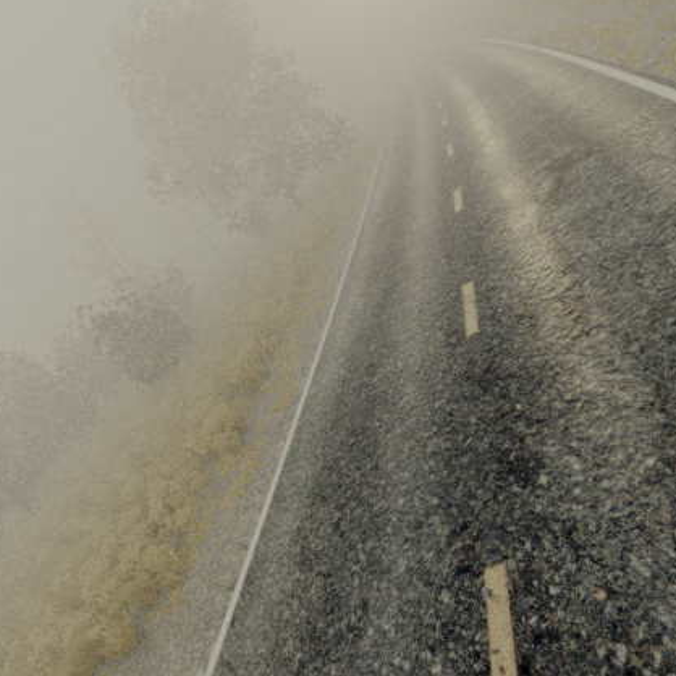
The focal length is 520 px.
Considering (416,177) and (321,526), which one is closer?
(321,526)

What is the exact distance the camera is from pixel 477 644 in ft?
12.6

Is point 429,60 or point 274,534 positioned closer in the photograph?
point 274,534

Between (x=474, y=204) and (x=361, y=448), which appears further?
(x=474, y=204)

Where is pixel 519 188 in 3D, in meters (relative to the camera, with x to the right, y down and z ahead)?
(3.23, -2.72, 9.93)

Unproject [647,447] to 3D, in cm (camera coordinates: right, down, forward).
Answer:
(228, 82, 420)

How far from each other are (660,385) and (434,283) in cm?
502

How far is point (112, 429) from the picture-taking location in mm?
21724

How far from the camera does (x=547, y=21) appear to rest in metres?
22.5

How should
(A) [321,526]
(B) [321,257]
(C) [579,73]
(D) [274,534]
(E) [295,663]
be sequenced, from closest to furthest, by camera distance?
1. (E) [295,663]
2. (A) [321,526]
3. (D) [274,534]
4. (C) [579,73]
5. (B) [321,257]

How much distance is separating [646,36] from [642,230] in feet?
27.8

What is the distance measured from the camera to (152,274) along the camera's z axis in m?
29.8

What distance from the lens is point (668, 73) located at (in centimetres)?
985

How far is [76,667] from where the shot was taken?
7.78 meters

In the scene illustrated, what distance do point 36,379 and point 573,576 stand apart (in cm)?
2860

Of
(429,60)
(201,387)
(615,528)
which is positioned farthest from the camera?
(429,60)

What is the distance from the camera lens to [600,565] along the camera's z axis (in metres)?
3.73

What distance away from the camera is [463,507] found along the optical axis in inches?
193

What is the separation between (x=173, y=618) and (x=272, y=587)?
245 cm

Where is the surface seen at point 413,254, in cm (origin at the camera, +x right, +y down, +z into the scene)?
(152, -177, 1130)

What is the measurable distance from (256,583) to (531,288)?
16.7 feet

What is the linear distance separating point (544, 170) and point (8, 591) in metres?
17.6

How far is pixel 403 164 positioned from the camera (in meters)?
20.1
